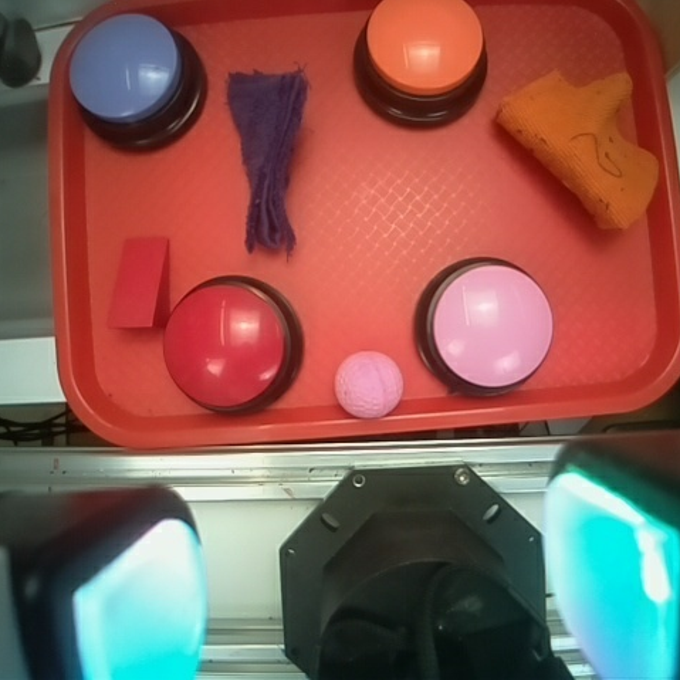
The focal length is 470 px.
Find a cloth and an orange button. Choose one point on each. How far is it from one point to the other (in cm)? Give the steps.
Cloth: pixel (582, 145), depth ≈ 26.8 cm
Orange button: pixel (423, 48), depth ≈ 26.3 cm
Offset in the image plane ≈ 10.8 cm
Depth offset = 26.8 - 26.3 = 0.5 cm
Straight-line distance = sqrt(offset in the image plane^2 + depth offset^2) = sqrt(10.8^2 + 0.5^2) = 10.8 cm
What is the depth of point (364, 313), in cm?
29.7
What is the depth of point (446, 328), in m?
0.27
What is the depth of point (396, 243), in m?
0.30
